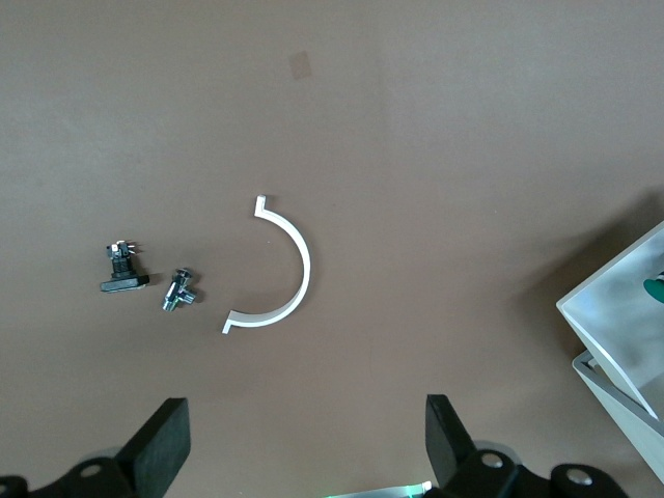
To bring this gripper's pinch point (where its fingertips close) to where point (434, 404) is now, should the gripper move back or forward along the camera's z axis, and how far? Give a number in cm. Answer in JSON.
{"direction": "back", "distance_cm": 2.2}

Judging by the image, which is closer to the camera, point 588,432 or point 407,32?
point 407,32

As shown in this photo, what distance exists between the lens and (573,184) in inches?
21.00

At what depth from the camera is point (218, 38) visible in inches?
18.71

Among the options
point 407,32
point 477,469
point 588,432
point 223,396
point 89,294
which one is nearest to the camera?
point 477,469

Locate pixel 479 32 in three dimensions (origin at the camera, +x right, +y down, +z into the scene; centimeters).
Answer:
(17.6, -26.8, 48.4)

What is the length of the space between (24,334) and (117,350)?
5.01 inches

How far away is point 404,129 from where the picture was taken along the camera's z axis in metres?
0.508

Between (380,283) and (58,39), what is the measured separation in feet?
1.620

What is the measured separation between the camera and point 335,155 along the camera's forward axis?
51.3cm

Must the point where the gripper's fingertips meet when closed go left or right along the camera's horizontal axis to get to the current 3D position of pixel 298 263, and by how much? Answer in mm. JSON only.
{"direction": "left", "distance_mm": 39}

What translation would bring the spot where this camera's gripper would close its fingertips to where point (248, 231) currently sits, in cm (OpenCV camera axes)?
(-10.4, -9.1, 36.8)

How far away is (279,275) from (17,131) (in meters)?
0.369

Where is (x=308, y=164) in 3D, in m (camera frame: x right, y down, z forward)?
(-0.034, -0.114, 0.514)

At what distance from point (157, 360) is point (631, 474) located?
2.510 ft

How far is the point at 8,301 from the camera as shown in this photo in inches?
21.35

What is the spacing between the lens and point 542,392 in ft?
1.993

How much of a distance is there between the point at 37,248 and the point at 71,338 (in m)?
0.132

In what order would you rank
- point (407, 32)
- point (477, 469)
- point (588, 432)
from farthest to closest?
point (588, 432), point (407, 32), point (477, 469)

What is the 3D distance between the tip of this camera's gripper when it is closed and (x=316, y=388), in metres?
0.449

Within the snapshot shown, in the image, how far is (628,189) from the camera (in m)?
0.538

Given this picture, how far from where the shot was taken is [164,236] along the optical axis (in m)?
0.529

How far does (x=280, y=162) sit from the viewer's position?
51.2cm

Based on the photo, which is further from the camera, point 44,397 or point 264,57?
point 44,397

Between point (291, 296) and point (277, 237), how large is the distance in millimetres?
85

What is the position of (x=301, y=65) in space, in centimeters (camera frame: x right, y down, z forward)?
(-4.1, -22.8, 48.6)

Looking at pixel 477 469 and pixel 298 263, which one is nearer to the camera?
pixel 477 469
